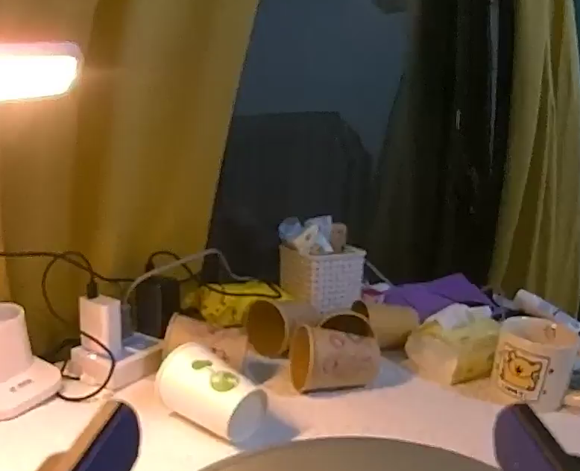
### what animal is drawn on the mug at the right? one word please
bear

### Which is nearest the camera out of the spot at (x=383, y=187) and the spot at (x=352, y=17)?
The closer one is the spot at (x=352, y=17).

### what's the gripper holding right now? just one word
nothing

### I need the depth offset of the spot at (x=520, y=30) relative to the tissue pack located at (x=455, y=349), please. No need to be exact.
Close to 60cm.

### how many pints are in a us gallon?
eight pints

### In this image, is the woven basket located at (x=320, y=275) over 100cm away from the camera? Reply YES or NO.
NO

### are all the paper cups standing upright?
no, the paper cups are lying on their sides.

